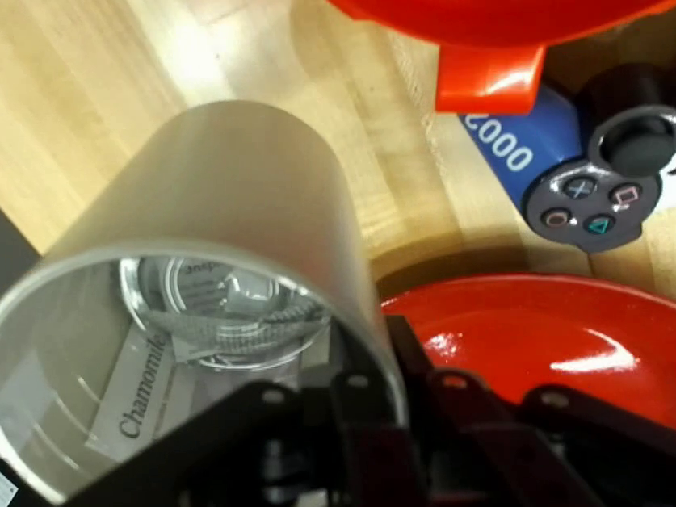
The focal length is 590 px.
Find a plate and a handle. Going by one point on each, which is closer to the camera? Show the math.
Plate: pixel (535, 329), depth: about 32.9 cm
Handle: pixel (489, 77), depth: about 19.4 cm
Depths: 19.4 < 32.9
Closer: handle
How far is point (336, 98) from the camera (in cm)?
27.8
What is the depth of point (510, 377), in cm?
36.2
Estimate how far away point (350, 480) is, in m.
0.088
